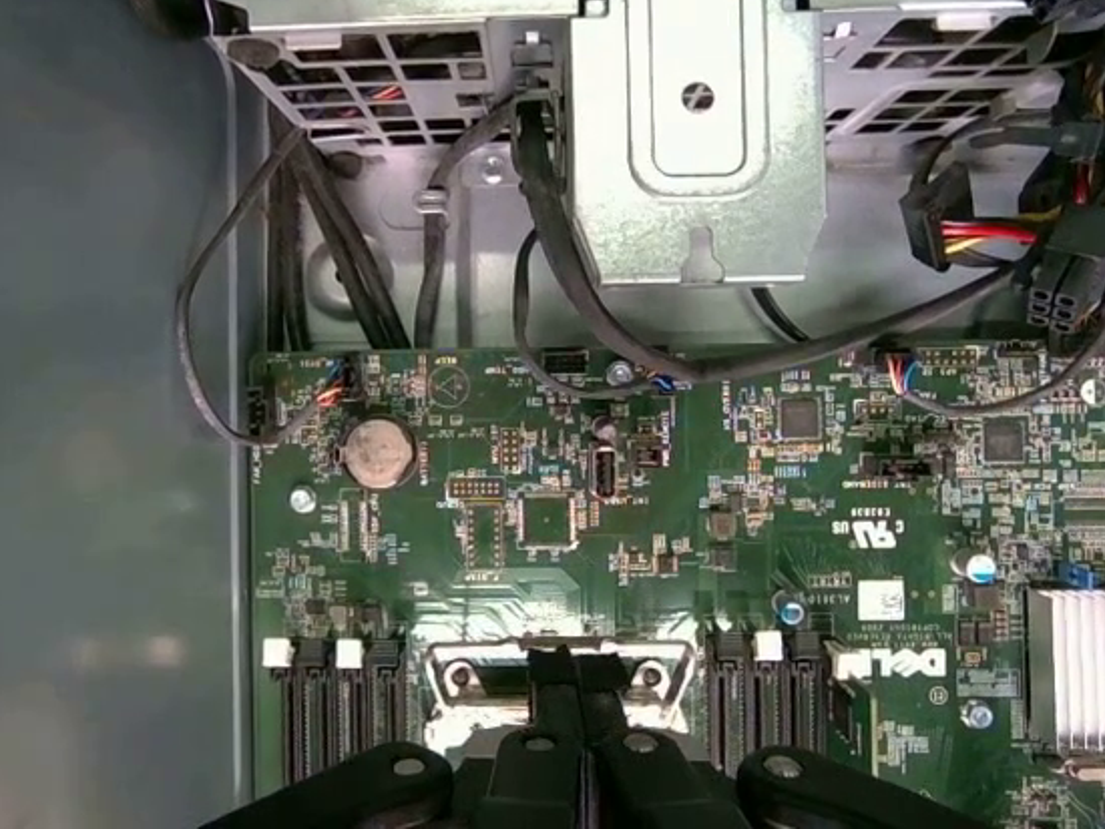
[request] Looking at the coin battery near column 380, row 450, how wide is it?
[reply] 2.2 cm.
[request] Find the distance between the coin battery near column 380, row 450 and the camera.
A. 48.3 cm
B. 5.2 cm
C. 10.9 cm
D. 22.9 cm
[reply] D.
